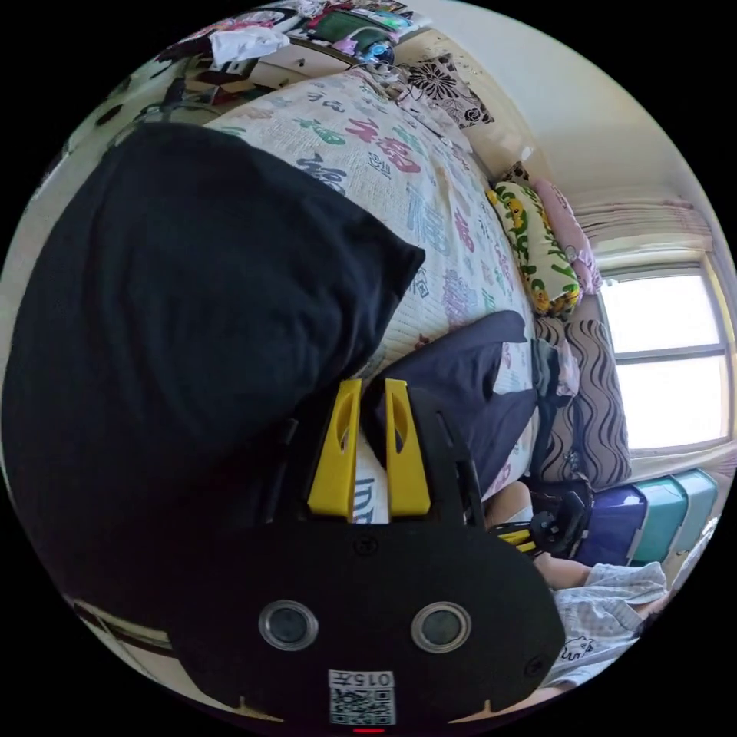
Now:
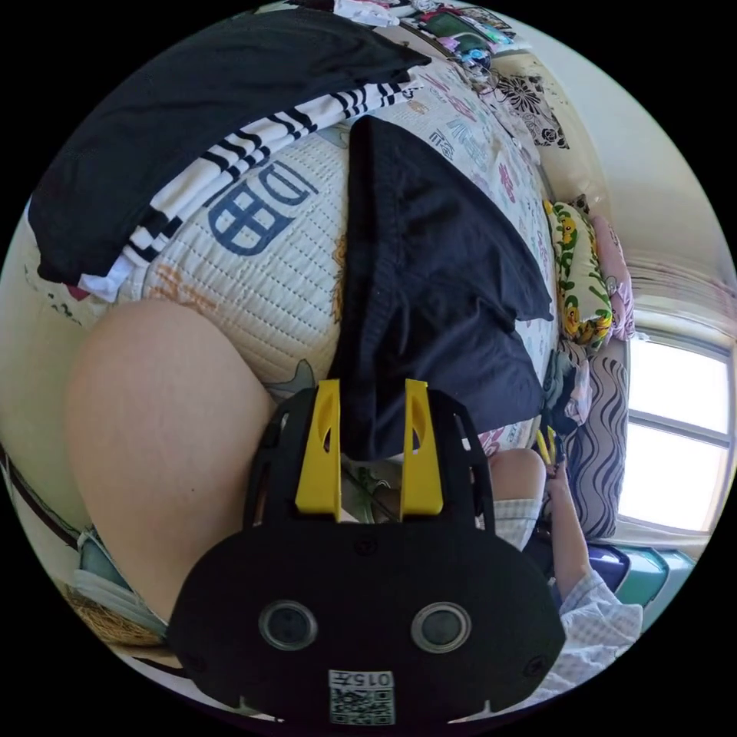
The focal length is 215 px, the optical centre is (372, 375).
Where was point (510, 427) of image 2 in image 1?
[515, 445]
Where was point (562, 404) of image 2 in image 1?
[553, 388]
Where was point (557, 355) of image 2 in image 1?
[537, 343]
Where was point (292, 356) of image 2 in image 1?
hidden
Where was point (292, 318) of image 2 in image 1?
hidden
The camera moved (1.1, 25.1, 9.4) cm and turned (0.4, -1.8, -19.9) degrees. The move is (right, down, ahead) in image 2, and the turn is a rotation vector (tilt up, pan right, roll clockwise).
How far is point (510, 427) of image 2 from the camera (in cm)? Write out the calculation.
Same point in image 1: (515, 445)
Lens distortion: too large to triangulate
Estimated depth: about 48.1 cm
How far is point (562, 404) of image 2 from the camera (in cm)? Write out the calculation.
Same point in image 1: (553, 388)
Lens distortion: too large to triangulate
Estimated depth: about 71.7 cm
